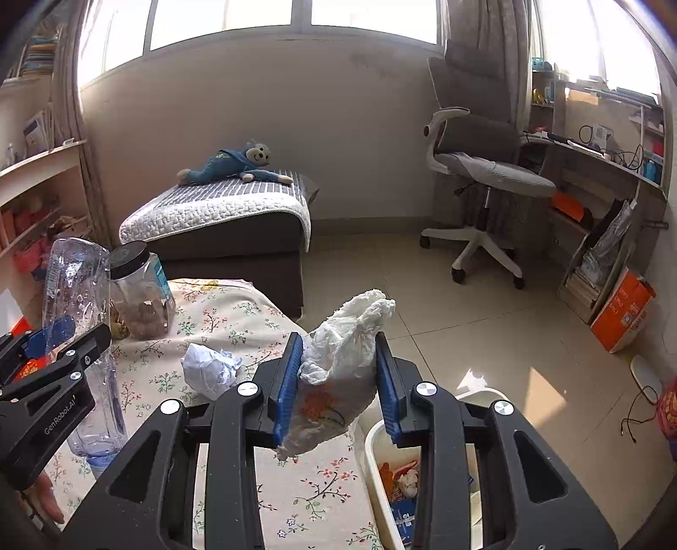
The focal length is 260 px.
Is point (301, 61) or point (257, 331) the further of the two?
point (301, 61)

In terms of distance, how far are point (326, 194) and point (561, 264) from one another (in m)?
1.47

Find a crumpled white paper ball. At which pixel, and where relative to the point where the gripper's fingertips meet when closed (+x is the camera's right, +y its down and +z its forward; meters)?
(212, 370), offset (-0.157, 0.079, 0.149)

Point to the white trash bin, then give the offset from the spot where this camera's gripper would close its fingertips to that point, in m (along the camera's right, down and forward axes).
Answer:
(372, 440), offset (0.040, 0.160, 0.138)

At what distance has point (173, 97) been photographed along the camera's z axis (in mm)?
810

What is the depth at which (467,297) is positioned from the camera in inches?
36.84

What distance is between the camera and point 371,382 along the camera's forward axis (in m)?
0.10

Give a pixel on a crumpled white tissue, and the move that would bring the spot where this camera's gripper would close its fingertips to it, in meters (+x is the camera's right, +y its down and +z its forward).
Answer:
(343, 372), offset (0.001, 0.003, -0.028)

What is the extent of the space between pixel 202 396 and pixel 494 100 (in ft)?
5.19

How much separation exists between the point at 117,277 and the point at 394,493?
0.60m

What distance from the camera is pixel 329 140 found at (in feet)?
3.63

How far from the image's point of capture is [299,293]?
77.7 centimetres

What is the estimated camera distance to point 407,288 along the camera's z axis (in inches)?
38.79

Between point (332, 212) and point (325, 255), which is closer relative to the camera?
point (325, 255)

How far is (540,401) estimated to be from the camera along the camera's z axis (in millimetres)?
521

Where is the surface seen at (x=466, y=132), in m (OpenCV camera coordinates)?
(0.575, -0.653, 0.948)

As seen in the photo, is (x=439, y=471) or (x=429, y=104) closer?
(x=439, y=471)

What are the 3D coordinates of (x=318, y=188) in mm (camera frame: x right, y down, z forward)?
(-91, -390, 1110)

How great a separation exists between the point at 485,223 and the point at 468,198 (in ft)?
0.70

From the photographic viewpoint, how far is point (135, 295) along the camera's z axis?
1.076 ft
